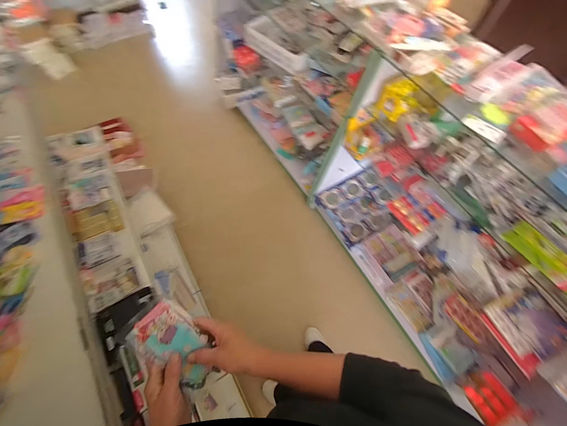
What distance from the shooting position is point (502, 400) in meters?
0.981

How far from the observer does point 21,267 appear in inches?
20.33

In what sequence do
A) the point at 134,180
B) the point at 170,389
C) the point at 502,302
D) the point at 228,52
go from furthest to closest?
1. the point at 228,52
2. the point at 134,180
3. the point at 502,302
4. the point at 170,389

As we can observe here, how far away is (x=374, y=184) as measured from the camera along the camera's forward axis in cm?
141.1

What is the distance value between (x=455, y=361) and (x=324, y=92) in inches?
52.43

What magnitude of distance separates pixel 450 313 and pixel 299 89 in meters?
1.290

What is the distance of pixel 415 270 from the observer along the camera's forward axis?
50.56 inches

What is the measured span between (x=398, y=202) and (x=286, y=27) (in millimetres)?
1038

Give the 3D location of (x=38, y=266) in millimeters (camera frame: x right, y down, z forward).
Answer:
(-513, 111, 530)

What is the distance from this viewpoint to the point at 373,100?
36.57 inches

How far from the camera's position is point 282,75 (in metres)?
1.500

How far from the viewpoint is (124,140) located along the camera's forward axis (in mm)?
1599

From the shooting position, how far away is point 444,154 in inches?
33.02

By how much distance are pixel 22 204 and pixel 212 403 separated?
932mm

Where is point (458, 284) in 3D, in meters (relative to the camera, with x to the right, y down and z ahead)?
(0.839, 0.342, 1.213)

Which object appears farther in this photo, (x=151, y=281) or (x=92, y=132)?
(x=92, y=132)

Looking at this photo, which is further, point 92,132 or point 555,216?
point 92,132

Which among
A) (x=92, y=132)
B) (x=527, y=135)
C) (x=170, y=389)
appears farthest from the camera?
(x=92, y=132)

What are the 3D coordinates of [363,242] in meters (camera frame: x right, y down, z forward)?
(0.411, 0.151, 1.309)

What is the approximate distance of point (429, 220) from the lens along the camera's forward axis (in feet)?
3.166

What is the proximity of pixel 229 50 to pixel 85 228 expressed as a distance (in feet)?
4.555

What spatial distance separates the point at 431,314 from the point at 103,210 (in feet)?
4.895

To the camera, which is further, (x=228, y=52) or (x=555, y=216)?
(x=228, y=52)
